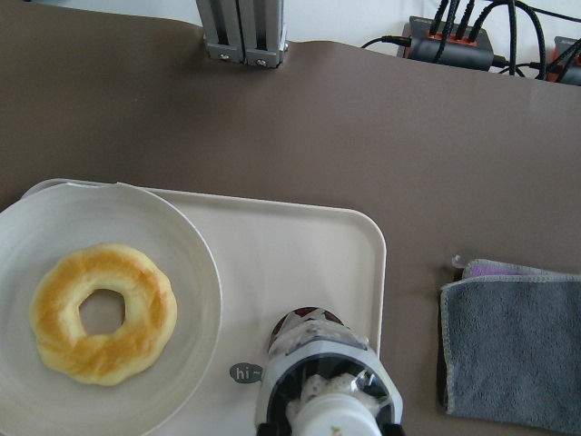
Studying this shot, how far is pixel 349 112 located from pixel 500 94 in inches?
5.52

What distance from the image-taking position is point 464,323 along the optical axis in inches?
13.57

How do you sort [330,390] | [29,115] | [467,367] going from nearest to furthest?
[330,390] < [467,367] < [29,115]

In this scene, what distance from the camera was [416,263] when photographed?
1.178 ft

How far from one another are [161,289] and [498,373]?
277mm

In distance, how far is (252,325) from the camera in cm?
34.5

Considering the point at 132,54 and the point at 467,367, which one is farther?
the point at 132,54

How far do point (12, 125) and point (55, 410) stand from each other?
241mm

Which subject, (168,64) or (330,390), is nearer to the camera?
(330,390)

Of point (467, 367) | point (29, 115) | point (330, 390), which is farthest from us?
point (29, 115)

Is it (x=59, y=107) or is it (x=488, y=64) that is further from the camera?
(x=488, y=64)

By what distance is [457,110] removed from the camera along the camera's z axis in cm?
38.0

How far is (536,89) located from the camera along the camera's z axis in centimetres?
38.5

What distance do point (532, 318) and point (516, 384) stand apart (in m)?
0.06

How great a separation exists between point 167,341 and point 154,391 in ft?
0.13

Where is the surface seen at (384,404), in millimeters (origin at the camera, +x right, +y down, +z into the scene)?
(42, 84, 188)

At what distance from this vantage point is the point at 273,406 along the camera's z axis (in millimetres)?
195

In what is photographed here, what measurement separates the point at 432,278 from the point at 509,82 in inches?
7.71

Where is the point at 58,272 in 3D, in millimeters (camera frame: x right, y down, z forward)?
(-173, 41, 311)

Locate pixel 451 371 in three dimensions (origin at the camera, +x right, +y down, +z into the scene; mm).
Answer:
(128, 125, 337)

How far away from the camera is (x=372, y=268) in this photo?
0.36 m

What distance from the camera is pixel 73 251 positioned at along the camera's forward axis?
318 mm

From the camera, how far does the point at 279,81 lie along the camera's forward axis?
0.38m
